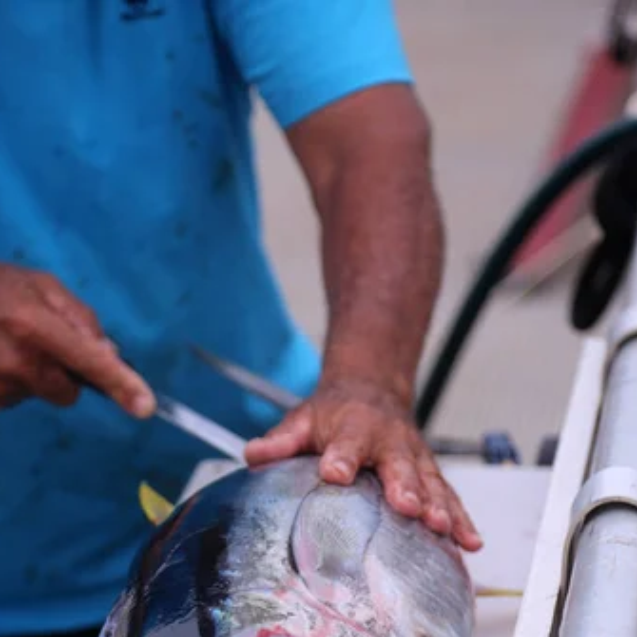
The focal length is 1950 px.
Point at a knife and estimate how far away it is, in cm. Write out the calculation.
Position in the image: (187, 423)
Opposite edges: (71, 373), (244, 447)
Span in pixels = sqrt((244 - 71)^2 + (447 - 373)^2) = 188 px
True span ≈ 14.1 cm
Depth = focal length * true span / span in pixels = 1950 * 14.1 / 188 = 146.2 cm
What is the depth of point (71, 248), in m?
1.532
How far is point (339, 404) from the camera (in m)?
1.382
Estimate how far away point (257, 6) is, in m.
1.491
